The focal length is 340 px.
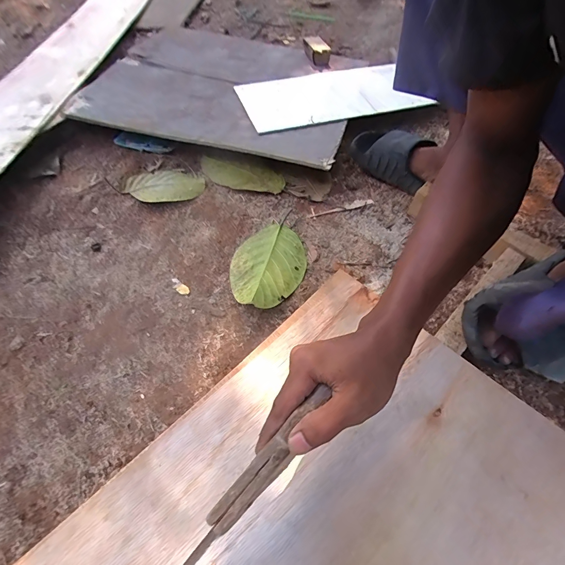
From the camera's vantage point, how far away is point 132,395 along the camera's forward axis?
0.460 metres

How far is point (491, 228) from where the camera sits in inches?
12.94

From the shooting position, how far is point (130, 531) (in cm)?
31.4

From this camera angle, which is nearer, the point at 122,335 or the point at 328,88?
the point at 122,335

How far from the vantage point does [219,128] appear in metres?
0.708

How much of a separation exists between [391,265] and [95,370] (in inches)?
19.11

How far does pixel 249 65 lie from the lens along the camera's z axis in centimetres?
90.1

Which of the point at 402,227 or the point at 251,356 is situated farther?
the point at 402,227

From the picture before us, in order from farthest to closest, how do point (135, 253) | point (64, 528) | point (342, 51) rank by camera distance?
point (342, 51) → point (135, 253) → point (64, 528)

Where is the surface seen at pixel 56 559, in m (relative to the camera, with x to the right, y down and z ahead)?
(-0.196, 0.240, 0.295)

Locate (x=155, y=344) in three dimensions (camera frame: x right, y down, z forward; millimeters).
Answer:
(-187, 91, 501)

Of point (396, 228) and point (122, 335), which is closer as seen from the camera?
point (122, 335)

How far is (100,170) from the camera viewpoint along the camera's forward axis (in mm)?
720

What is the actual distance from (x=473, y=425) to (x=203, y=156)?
25.75 inches

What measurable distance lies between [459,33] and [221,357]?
44.2cm

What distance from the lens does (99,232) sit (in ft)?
2.025

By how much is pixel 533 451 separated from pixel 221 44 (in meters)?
1.162

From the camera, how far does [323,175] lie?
0.694m

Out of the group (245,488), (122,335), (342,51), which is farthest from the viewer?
(342,51)

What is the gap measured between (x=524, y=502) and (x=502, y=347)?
172mm

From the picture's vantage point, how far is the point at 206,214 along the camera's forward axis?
0.642m

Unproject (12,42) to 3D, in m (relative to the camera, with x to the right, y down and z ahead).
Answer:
(-0.796, -0.706, 1.004)

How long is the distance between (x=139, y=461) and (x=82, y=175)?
60.8 centimetres
